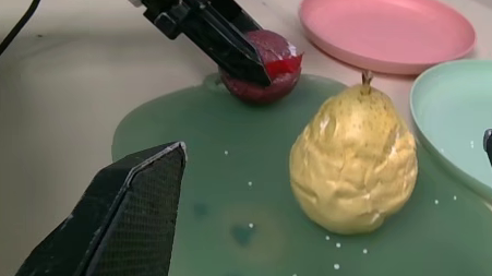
| the yellow fruit at x=354, y=163 range from camera | 8.4 inches |
| width of the yellow fruit at x=354, y=163 | 2.8 inches |
| measured distance the pink plate at x=382, y=30 to the red ball at x=280, y=57 | 8.2 inches |
| the mint green plate at x=463, y=99–the yellow fruit at x=354, y=163 distance | 8.5 inches |
| proximity winner the red ball at x=280, y=57 vs the pink plate at x=382, y=30 | The red ball |
| the mint green plate at x=463, y=99 range from camera | 15.2 inches |
